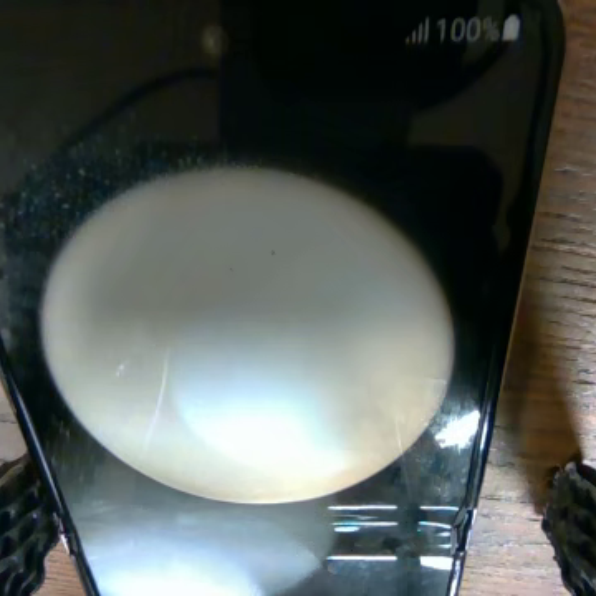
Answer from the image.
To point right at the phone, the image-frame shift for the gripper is up.
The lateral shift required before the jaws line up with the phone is 27 mm left.
